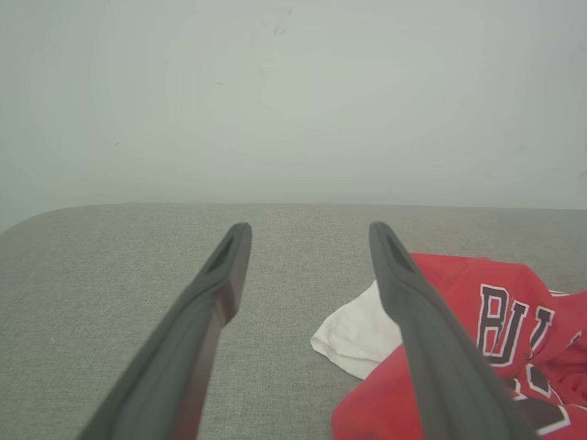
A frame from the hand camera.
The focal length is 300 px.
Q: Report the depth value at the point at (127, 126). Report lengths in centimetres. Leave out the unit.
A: 58.0
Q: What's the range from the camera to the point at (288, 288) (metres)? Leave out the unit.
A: 0.310
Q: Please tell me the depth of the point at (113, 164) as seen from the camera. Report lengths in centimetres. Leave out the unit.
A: 61.6
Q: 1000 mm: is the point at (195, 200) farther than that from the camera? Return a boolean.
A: False
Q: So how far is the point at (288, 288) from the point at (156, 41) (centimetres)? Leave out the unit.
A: 48.2
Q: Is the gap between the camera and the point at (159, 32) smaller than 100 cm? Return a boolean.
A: True
